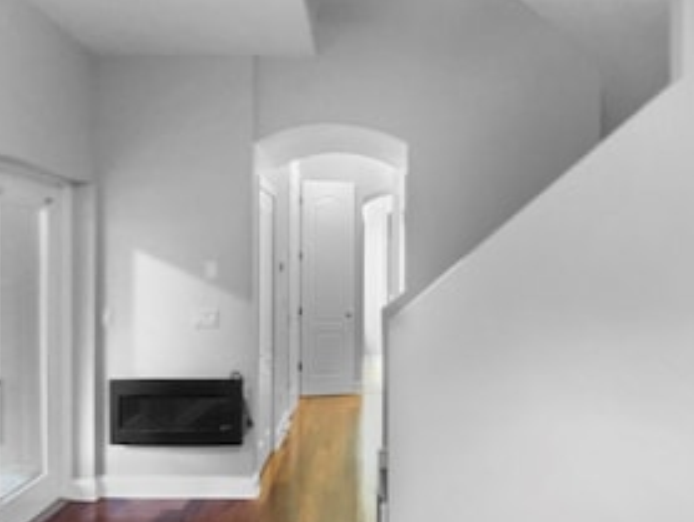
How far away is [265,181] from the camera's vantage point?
5.73 metres

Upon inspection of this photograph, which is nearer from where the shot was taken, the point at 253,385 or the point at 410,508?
the point at 410,508

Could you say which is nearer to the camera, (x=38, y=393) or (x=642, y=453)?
(x=642, y=453)

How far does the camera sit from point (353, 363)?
363 inches

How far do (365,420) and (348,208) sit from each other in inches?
110

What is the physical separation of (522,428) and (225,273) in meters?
2.23

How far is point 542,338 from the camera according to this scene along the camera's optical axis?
372 centimetres

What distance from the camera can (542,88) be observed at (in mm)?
5132

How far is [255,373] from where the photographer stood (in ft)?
16.7

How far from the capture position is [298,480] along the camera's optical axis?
17.6 feet

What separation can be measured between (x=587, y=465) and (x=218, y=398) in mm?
2316

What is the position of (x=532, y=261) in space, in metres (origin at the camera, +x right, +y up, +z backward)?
(0.89, 0.00, -3.73)

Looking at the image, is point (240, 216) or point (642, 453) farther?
point (240, 216)

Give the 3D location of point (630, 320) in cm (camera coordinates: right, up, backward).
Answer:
(135, -29, -371)

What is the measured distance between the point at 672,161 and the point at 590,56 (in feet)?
5.30

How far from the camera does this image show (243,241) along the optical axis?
16.5 ft

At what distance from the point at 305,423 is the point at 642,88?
4326 millimetres

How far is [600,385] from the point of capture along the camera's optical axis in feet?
12.1

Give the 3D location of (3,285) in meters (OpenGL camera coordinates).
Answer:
(-1.82, -0.14, -4.11)

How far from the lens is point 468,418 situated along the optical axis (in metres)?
3.71

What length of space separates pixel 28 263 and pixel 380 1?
2.75 metres
